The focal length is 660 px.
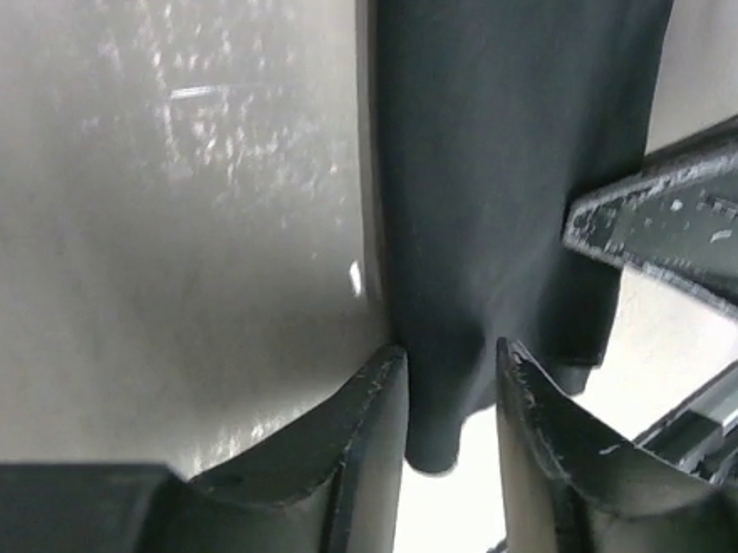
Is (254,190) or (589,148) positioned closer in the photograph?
(254,190)

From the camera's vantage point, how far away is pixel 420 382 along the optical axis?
153 mm

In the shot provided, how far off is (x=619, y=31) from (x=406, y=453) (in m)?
0.116

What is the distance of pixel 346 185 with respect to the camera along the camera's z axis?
0.415ft

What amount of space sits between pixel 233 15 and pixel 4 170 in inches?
1.54

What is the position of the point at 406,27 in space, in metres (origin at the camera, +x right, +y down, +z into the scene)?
(0.007, -0.045, 0.117)

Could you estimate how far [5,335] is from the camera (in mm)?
101

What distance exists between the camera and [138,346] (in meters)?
0.114

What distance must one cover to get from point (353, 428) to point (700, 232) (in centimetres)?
10.0

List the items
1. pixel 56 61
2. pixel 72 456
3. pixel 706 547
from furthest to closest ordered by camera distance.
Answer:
pixel 72 456 > pixel 56 61 > pixel 706 547

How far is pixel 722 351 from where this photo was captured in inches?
11.06

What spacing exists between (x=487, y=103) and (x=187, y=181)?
0.063m

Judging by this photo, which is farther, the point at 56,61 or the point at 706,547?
the point at 56,61

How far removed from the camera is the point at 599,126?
0.157m

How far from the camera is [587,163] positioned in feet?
0.522

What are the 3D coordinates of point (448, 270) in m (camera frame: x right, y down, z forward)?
(0.018, -0.001, 0.142)

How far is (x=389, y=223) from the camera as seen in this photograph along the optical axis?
0.134m

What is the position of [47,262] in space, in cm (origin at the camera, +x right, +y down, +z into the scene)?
(-4.7, -0.2, 10.1)

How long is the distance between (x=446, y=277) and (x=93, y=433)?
0.242 feet

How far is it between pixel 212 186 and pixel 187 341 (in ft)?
0.092

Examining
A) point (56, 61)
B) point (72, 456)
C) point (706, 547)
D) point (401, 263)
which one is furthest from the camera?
point (401, 263)

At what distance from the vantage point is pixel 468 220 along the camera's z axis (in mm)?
141
